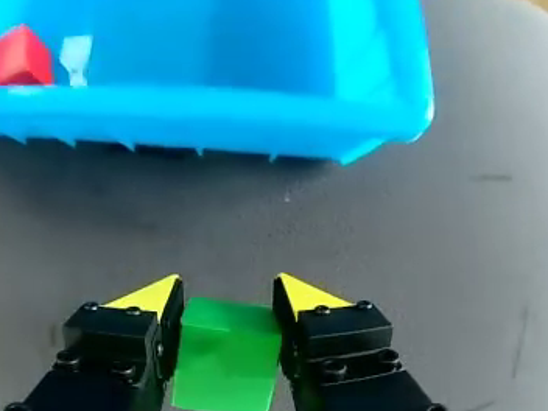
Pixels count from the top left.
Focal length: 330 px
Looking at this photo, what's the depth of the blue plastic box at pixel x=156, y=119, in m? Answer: 0.089 m, roughly.
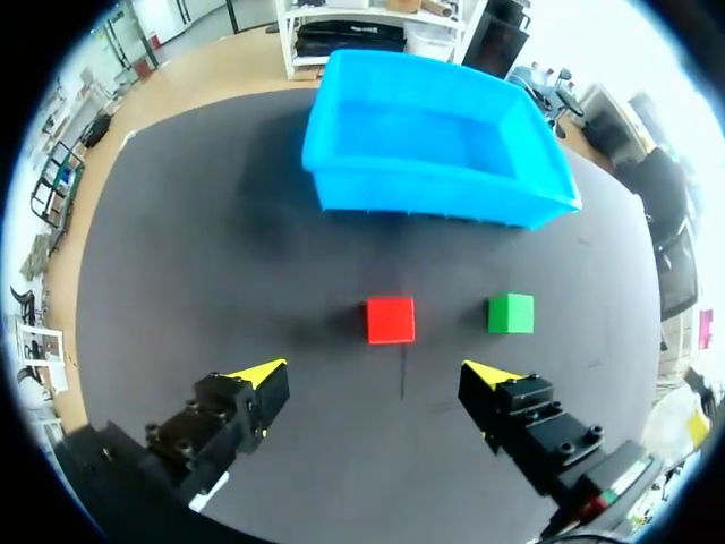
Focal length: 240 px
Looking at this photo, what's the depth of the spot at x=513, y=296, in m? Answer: 0.163 m, roughly.
